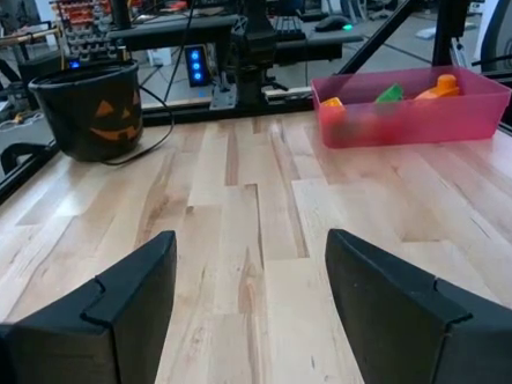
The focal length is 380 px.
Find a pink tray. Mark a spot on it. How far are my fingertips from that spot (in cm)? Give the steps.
Where the fingertips would meet: pixel (255, 244), depth ~ 11.0 cm
Pink tray: pixel (457, 118), depth ~ 51.1 cm
Ahead = object depth - fingertip depth = 51.1 - 11.0 = 40.1 cm
Right of the fingertips ~ 31.6 cm
Down from the fingertips ~ -10.3 cm
Straight-line distance = sqrt(ahead**2 + right**2 + down**2) = sqrt(40.1**2 + 31.6**2 + (-10.3)**2) = 52.1 cm
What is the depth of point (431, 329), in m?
0.062
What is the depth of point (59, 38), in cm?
480.2
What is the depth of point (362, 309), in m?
0.085
